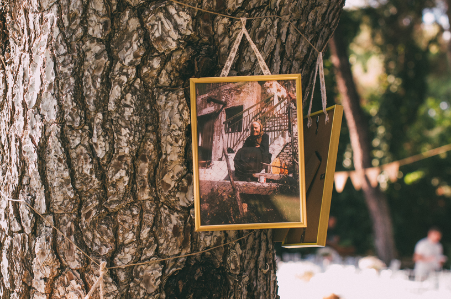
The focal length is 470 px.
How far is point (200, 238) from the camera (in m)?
1.059
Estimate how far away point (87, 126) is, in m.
1.011
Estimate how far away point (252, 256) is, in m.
1.128
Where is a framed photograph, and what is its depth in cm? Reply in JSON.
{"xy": [247, 153], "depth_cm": 97.4}
